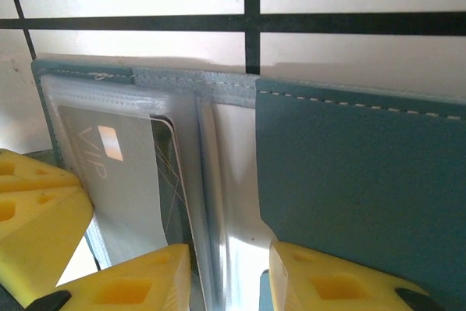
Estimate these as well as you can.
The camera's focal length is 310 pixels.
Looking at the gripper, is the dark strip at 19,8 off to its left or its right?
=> left
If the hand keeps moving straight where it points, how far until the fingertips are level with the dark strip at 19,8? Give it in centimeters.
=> 5.9 centimeters
